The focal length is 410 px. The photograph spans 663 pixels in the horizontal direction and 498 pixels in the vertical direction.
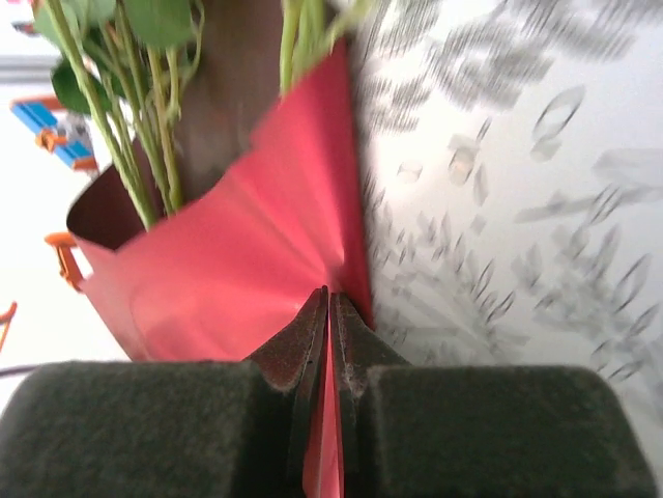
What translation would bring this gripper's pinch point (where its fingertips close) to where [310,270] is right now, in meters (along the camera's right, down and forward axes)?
(-0.007, -0.010, 0.008)

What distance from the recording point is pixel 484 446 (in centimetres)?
3.1

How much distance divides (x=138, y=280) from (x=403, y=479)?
0.829 ft

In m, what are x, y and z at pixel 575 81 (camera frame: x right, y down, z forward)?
(0.042, -0.029, 0.070)

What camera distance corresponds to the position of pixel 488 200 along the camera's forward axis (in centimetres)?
9.0

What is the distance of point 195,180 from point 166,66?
2.43 inches

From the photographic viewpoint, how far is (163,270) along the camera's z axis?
9.05 inches

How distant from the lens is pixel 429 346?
118 mm

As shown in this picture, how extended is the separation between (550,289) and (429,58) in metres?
0.058

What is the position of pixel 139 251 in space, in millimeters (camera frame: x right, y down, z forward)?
(-112, 2, 233)

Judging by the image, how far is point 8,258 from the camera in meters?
0.686

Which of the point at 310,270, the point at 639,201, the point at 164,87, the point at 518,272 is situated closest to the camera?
the point at 639,201

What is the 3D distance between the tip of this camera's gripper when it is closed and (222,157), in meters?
0.102

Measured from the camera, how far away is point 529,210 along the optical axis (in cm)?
8.3

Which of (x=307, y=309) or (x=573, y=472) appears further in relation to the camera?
(x=307, y=309)

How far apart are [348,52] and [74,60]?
190mm

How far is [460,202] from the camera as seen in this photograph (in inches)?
3.79

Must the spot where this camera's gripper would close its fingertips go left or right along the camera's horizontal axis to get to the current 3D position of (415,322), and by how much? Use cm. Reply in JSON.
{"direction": "right", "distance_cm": 2.6}

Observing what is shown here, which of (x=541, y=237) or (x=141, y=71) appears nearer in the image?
(x=541, y=237)

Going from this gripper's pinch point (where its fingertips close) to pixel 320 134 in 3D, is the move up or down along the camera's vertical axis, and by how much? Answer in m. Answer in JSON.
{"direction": "up", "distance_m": 0.053}

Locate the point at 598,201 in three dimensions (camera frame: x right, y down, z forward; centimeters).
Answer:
(4.7, -0.8, 7.2)

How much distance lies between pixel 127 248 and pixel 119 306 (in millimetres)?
63

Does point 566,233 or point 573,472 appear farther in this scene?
point 566,233

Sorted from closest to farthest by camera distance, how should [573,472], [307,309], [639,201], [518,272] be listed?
[573,472], [639,201], [518,272], [307,309]

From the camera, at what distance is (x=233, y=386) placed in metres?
0.034

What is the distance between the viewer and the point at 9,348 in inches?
27.14

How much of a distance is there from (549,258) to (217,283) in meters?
0.162
